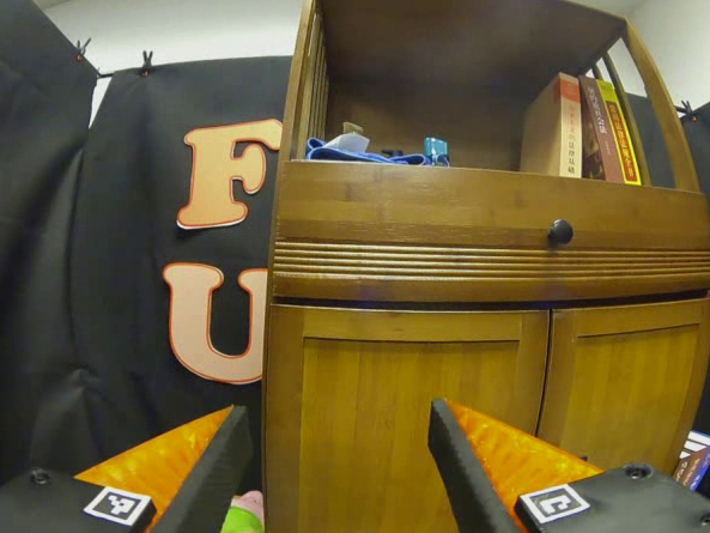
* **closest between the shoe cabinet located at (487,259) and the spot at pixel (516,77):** shoe cabinet located at (487,259)
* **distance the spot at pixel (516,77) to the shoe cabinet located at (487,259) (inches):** 24.7
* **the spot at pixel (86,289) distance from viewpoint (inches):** 30.4
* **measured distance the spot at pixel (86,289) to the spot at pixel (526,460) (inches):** 38.5
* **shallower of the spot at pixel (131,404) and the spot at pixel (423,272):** spot at pixel (423,272)
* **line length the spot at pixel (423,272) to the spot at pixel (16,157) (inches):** 35.7
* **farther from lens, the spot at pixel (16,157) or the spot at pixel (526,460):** spot at pixel (16,157)
